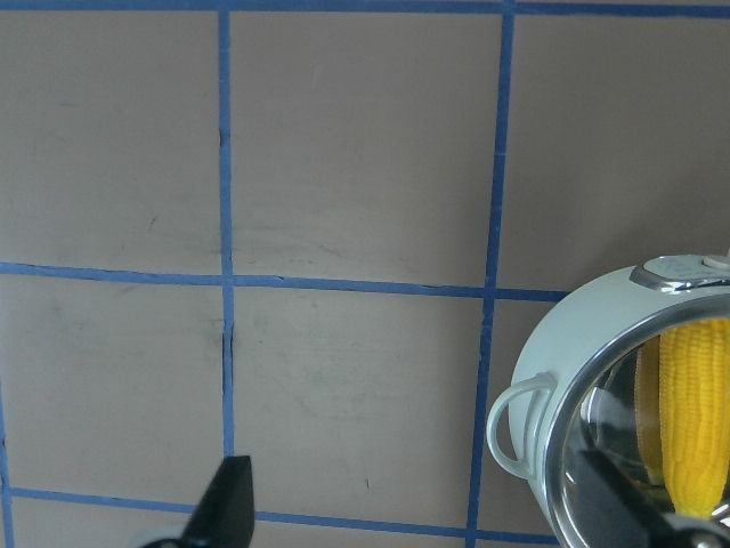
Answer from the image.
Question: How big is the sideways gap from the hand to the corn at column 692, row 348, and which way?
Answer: Right 220 mm

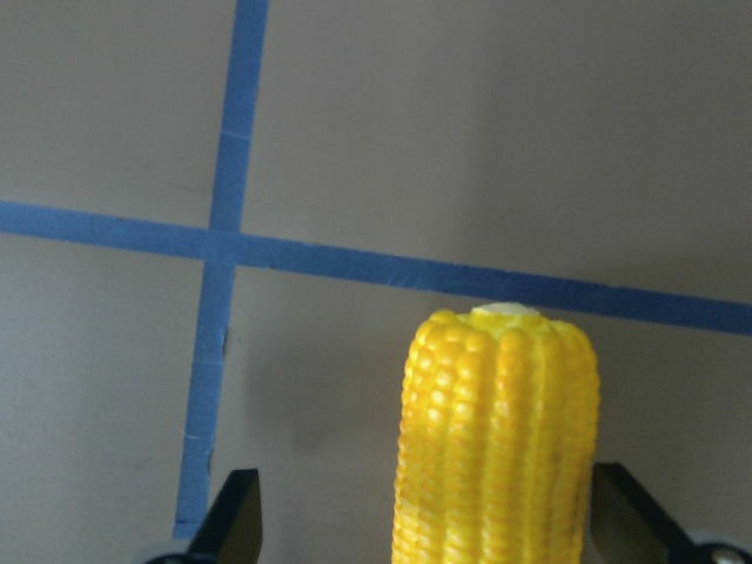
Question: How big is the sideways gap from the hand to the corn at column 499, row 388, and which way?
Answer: Right 16 mm

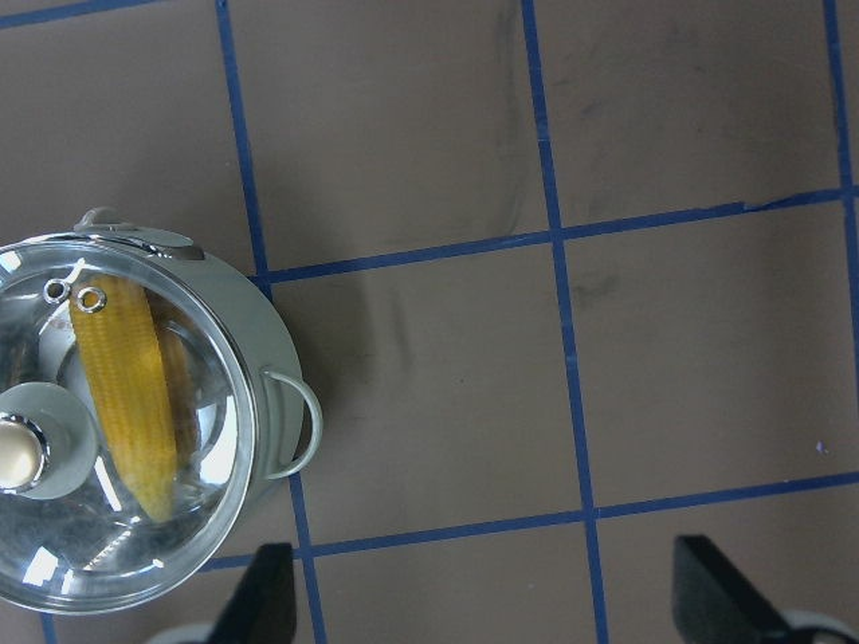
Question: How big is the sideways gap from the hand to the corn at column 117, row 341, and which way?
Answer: Left 230 mm

